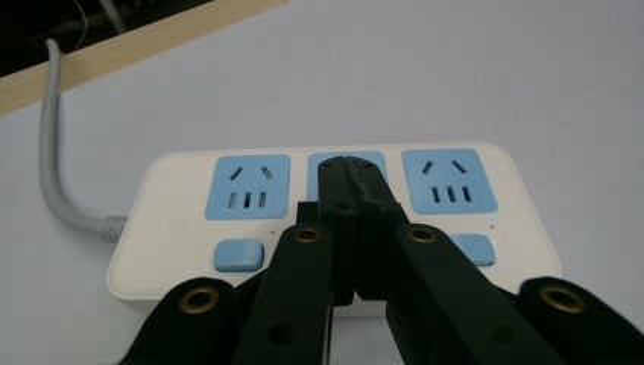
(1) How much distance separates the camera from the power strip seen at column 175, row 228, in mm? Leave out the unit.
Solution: 133
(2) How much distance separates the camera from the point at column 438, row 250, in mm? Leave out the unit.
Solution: 69
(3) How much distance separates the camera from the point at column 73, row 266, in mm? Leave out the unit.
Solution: 157
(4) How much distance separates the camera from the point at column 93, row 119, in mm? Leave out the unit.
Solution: 221
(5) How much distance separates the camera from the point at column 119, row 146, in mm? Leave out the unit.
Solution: 204
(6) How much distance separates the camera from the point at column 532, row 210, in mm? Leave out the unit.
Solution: 130
